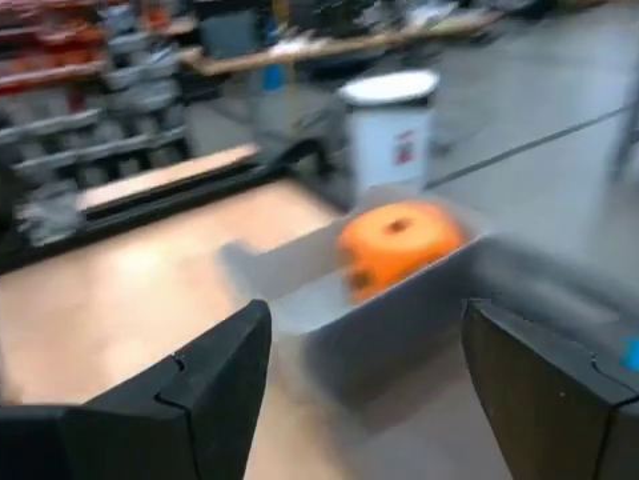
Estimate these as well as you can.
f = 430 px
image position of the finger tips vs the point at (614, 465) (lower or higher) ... Higher
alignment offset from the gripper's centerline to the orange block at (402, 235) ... Right by 2.1 inches; down by 2.4 inches
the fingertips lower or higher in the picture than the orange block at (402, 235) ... Lower
